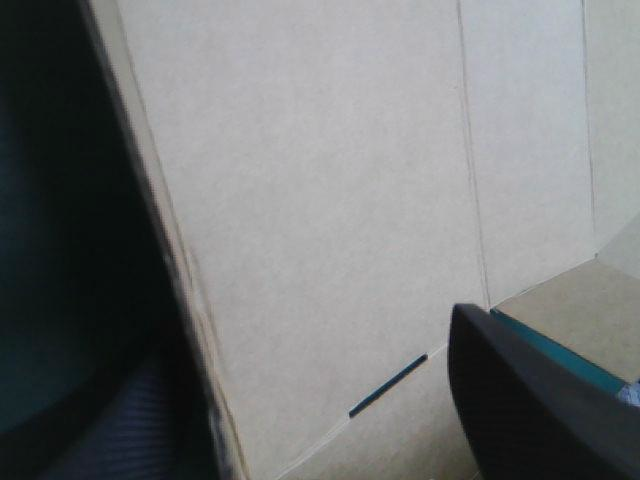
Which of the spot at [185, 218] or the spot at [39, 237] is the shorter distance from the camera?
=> the spot at [39, 237]
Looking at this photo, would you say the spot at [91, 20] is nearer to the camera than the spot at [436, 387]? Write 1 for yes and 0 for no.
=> 1
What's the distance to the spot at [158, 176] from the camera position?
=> 18 cm
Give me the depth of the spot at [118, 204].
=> 17 cm
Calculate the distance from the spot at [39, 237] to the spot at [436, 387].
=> 22 cm
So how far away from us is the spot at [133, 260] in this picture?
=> 18 cm
